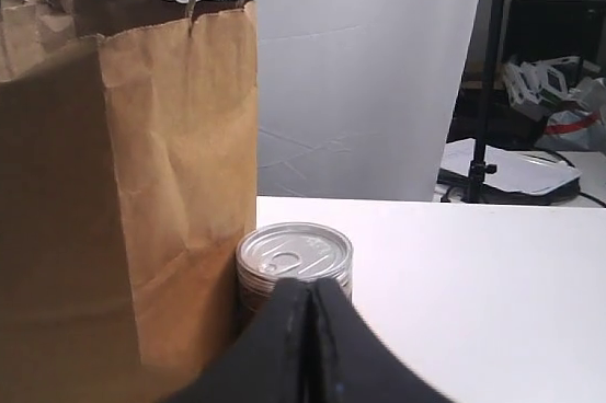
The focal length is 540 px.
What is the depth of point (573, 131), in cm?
277.5
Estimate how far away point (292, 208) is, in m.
0.685
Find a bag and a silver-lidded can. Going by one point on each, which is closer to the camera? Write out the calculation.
Bag: pixel (94, 227), depth: about 24.6 cm
Silver-lidded can: pixel (294, 251), depth: about 35.0 cm
Comparison: 24.6 < 35.0
Closer to the camera: bag
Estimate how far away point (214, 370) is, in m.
0.077
